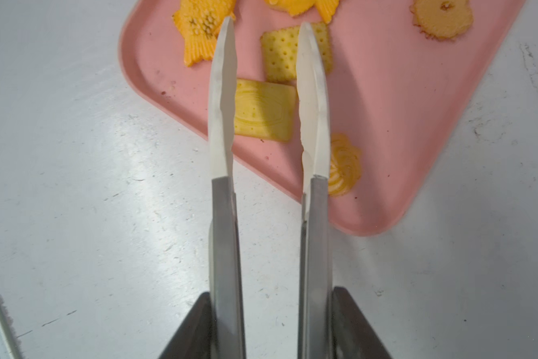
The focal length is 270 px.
If x-coordinates increased from the right edge toward the left edge, would the swirl near 346,165 have a higher x-coordinate than the yellow rectangular cookie near 263,111?
no
Treating the picture as a map oriented with north at the top, which is further south: the swirl near 346,165 or the square cracker near 281,54?
the swirl
If a visual-servo error is the yellow rectangular cookie near 263,111's pixel position minus the swirl near 346,165's, does the x part of that error point right or left?
left
